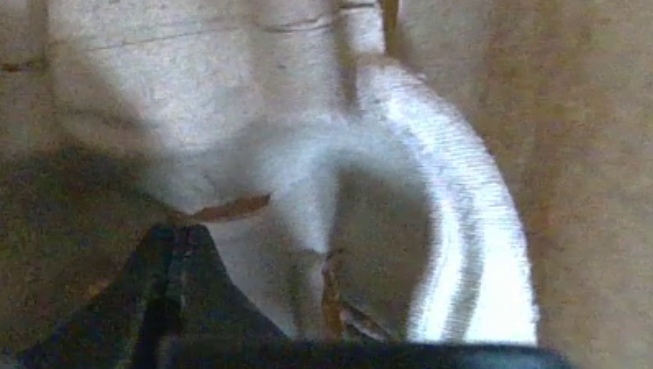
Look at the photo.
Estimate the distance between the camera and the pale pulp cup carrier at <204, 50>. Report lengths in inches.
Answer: around 5.0 inches
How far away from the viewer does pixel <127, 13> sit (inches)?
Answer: around 4.8 inches
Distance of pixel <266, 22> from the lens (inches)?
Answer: around 5.1 inches
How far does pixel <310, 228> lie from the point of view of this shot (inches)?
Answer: around 6.1 inches
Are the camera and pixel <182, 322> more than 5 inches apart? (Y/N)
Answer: N
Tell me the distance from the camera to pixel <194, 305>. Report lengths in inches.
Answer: around 3.8 inches
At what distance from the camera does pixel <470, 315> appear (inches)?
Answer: around 4.9 inches
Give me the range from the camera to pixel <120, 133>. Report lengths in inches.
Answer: around 4.9 inches
